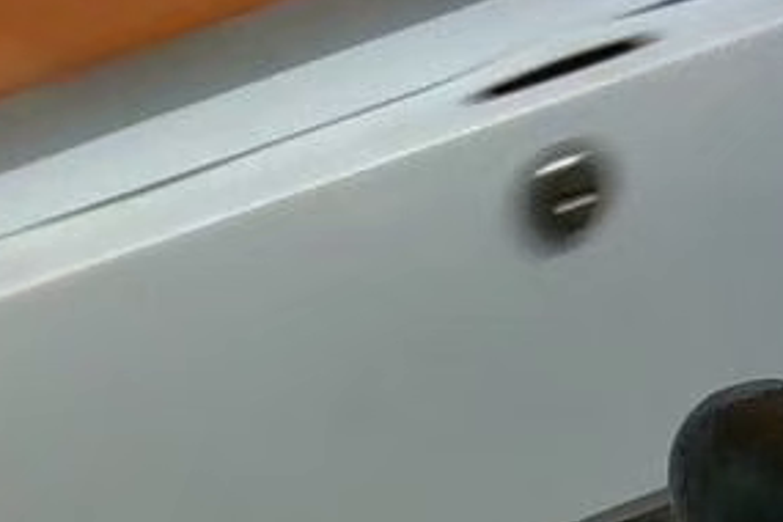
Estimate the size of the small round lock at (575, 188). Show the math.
Actual size ≈ 1.9 cm
Edges: (529, 223), (604, 167)
Size in the image = √((604 - 529)² + (223 - 167)²) = 94 px
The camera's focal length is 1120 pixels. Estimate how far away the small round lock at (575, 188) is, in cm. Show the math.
Depth = focal length · actual size / size in the image = 1120 · 1.9 / 94 = 22.6 cm
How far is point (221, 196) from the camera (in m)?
0.22
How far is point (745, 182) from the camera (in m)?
0.24
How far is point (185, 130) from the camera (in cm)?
22.1
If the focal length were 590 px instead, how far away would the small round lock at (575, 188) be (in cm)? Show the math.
Depth = focal length · actual size / size in the image = 590 · 1.9 / 94 = 11.9 cm
